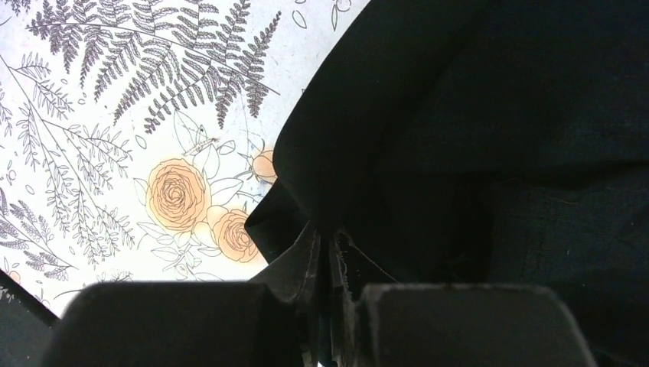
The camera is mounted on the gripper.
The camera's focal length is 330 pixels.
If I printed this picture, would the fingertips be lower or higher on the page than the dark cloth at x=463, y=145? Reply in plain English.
In the picture, the fingertips appear lower than the dark cloth at x=463, y=145.

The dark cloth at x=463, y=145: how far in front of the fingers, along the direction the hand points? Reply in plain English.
About 0.7 inches along the axis.

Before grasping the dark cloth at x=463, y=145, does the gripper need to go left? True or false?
false

